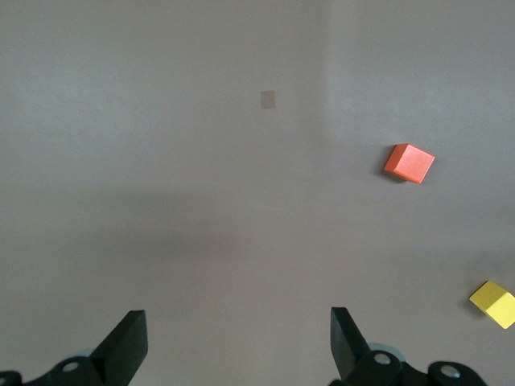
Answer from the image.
What does the orange cube located at 408,162 measure across? Give it in mm.
Answer:
65 mm
I'd like to know the distance between the yellow cube located at 492,304 and the orange cube located at 408,162. Give it in mm.
Answer:
286 mm
